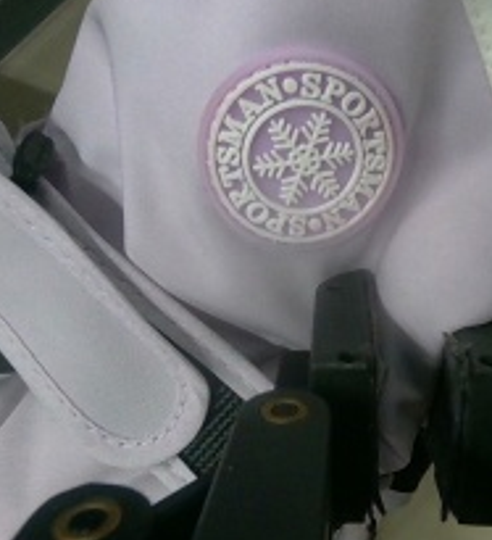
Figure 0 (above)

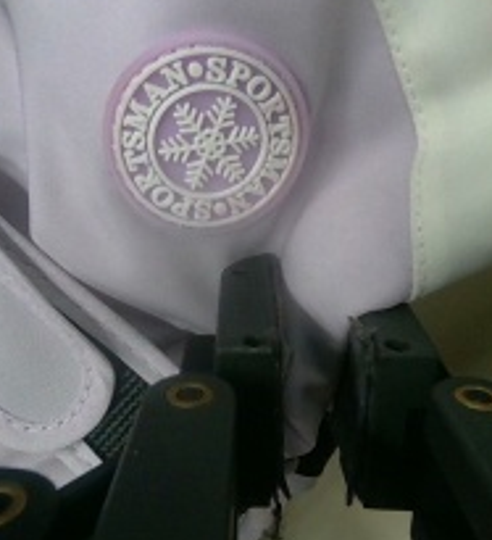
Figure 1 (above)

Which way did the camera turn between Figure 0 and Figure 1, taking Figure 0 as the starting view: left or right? Right
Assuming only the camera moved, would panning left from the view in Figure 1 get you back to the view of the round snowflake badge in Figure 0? Yes
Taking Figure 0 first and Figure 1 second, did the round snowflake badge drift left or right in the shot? Left
